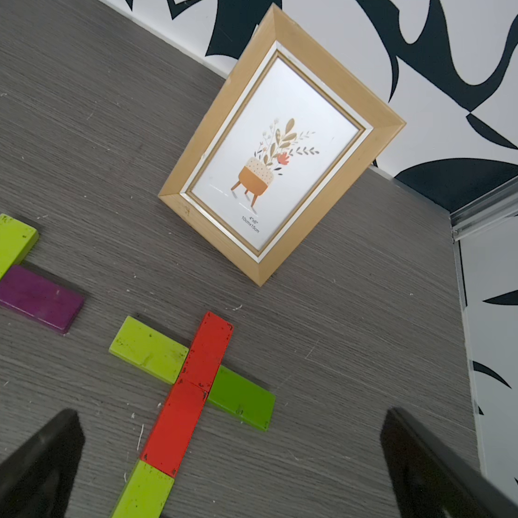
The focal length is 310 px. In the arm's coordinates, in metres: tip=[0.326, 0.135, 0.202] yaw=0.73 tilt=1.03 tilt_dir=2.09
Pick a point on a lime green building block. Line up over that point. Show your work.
Lime green building block: at (147, 489)
Where the gripper would land: (161, 434)
Offset right in the picture ≈ -0.005 m
Offset up in the picture ≈ -0.031 m
Picture right, in the arm's axes = (cos(yaw), sin(yaw)) = (cos(0.73), sin(0.73)) = (0.745, 0.667)
Picture up, in the arm's axes = (-sin(yaw), cos(yaw)) = (-0.667, 0.745)
Move = offset right × picture right + offset up × picture up = -0.005 × (0.745, 0.667) + (-0.031) × (-0.667, 0.745) = (0.017, -0.026) m
New position = tip + move = (0.326, 0.135) + (0.017, -0.026) = (0.343, 0.109) m
Distance to move = √(0.017² + (-0.026)²) = 0.031 m
Lined up before the move (within 0.02 m)? 0.031 ≥ 0.02, so no
